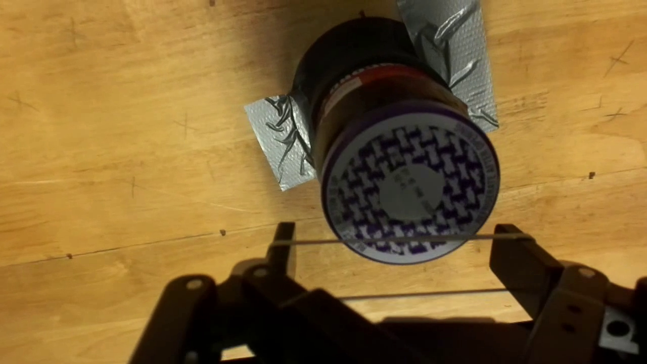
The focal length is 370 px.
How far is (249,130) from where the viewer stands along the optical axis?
26.6cm

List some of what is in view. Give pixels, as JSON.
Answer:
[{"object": "thin rubber band", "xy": [313, 242]}]

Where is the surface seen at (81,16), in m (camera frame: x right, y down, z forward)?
(-0.151, -0.104, 0.230)

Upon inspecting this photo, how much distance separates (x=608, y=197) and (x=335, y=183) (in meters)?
0.268

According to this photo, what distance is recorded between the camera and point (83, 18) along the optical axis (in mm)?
231

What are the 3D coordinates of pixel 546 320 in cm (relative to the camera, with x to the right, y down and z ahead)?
(5.2, 3.2, 8.7)

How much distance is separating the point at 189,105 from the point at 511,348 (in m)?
0.238

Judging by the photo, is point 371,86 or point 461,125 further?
point 371,86

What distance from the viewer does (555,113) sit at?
261 mm

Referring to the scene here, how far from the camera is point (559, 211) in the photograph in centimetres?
29.9

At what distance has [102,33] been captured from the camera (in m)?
0.235

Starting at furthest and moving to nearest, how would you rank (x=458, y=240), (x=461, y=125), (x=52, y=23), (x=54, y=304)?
(x=54, y=304) → (x=52, y=23) → (x=458, y=240) → (x=461, y=125)

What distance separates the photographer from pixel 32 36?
236 millimetres

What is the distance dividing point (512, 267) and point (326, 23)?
17.6 cm

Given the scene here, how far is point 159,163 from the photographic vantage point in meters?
0.278

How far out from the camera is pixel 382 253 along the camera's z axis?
0.502 feet

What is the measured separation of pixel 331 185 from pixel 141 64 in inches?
7.07

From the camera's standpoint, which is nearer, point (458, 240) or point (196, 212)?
point (458, 240)
